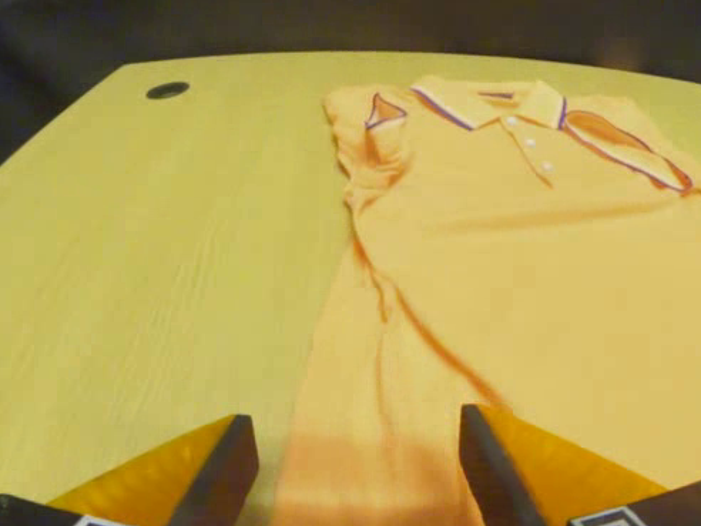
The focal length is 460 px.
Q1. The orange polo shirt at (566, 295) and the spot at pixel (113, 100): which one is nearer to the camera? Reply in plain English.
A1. The orange polo shirt at (566, 295) is nearer the lens.

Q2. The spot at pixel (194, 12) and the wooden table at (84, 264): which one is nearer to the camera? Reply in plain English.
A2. The wooden table at (84, 264) is nearer the lens.

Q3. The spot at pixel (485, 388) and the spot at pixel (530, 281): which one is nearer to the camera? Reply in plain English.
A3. The spot at pixel (485, 388) is nearer the lens.

